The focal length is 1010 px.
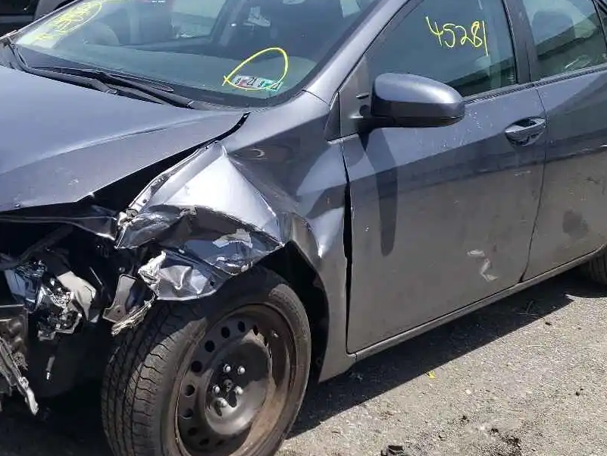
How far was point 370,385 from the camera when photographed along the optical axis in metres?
4.24

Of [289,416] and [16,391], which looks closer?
[16,391]

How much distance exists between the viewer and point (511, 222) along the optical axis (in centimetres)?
425

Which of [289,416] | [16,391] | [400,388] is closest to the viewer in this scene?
[16,391]

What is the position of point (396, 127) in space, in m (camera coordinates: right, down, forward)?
(0.33, -0.36, 3.62)

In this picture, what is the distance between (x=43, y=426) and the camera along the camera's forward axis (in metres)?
3.54

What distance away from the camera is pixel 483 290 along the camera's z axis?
4255mm

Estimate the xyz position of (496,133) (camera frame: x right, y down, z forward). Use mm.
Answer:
(757, -374, 4055)

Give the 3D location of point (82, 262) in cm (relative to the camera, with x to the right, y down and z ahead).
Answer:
(-67, 10, 301)

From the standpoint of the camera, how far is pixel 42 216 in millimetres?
2831

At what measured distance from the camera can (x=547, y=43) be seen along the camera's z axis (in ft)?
15.0

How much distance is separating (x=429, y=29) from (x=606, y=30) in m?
1.56

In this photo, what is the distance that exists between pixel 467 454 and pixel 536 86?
62.4 inches

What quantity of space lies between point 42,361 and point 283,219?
33.5 inches

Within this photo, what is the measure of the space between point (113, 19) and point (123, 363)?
180 centimetres

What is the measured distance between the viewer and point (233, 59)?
3703 mm

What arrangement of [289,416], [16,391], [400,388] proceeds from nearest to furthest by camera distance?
[16,391], [289,416], [400,388]

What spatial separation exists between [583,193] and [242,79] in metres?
1.92

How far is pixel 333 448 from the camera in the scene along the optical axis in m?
3.71

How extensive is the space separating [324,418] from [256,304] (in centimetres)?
93

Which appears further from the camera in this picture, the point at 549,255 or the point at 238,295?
the point at 549,255

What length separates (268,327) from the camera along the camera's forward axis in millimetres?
3282
